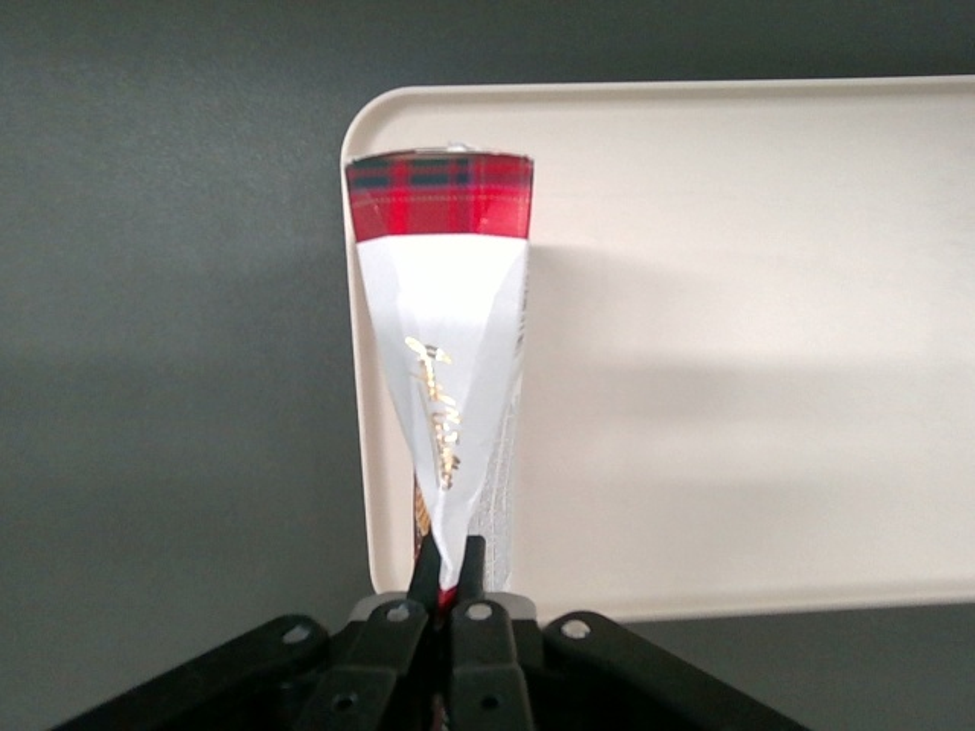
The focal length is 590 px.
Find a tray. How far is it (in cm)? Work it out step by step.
Location: (747, 427)
Edge pixels: (658, 84), (668, 615)
Span in pixels = sqrt((668 - 658)^2 + (615 - 84)^2) = 531 px
Real span: about 26.7 cm
Depth = focal length * real span / span in pixels = 590 * 26.7 / 531 = 29.7 cm
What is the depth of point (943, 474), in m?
0.310
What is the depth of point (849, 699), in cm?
32.8
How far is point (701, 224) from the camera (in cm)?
28.4
